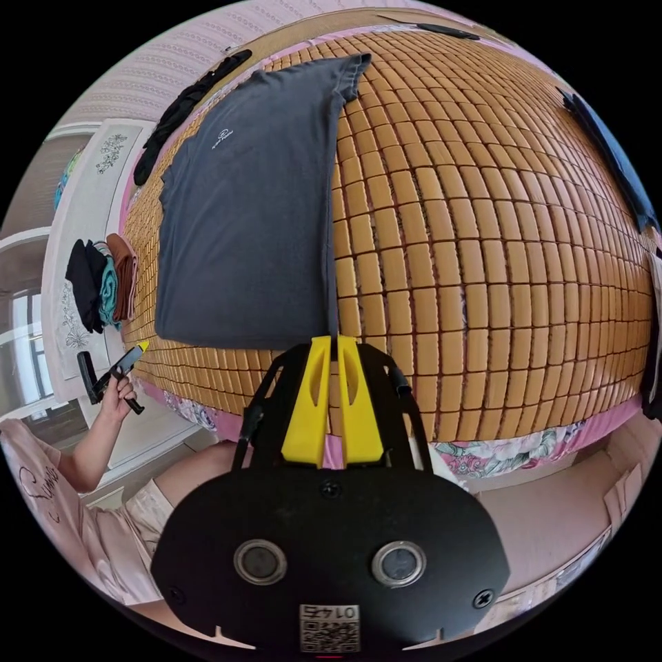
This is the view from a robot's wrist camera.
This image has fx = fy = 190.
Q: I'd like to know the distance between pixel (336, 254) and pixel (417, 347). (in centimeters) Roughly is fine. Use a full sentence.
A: Measured in 3D, the distance from pixel (336, 254) to pixel (417, 347) is 10 centimeters.
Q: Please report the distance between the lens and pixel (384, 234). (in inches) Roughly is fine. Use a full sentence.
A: Looking through the camera, pixel (384, 234) is about 5 inches away.
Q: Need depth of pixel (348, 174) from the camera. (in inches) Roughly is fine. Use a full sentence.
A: Pixel (348, 174) sits 5 inches from the camera.
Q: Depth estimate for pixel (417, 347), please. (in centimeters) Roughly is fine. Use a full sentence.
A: Pixel (417, 347) lies at roughly 14 centimeters from the camera.
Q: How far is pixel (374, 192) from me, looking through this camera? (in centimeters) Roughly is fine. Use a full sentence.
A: From where the picture was taken, pixel (374, 192) is about 13 centimeters away.
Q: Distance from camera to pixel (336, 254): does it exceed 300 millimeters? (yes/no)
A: no
